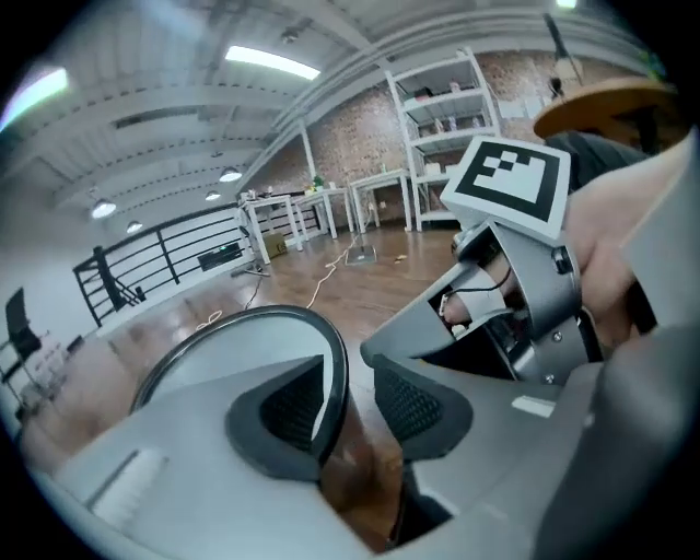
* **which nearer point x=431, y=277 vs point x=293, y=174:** Point x=431, y=277.
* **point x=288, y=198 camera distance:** 1.91 m.
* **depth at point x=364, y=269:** 1.06 m.
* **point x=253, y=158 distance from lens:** 4.26 m.
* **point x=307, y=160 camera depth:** 2.99 m.
